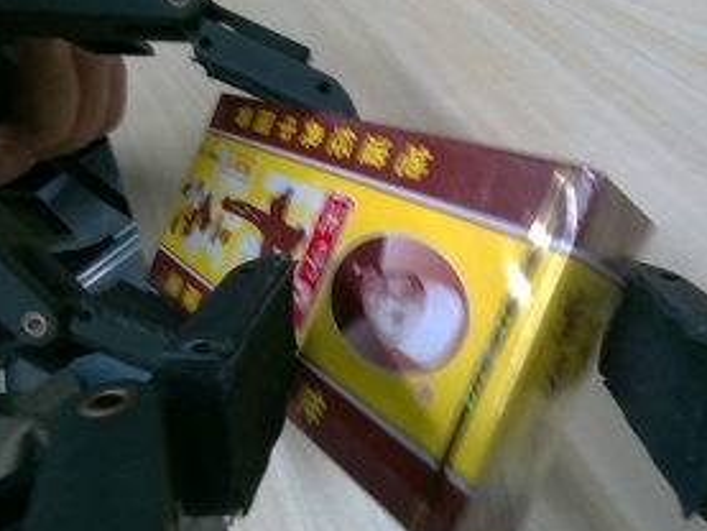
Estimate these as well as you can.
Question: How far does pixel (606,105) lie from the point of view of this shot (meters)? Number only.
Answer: 0.186

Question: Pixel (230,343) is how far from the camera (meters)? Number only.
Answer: 0.081

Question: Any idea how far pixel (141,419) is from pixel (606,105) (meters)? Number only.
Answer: 0.177

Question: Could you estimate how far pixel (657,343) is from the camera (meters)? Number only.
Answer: 0.088

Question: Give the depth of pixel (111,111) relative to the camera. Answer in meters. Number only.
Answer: 0.192

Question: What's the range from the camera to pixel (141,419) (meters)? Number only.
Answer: 0.074

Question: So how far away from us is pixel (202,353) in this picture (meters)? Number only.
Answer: 0.079

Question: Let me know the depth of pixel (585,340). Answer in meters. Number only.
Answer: 0.074

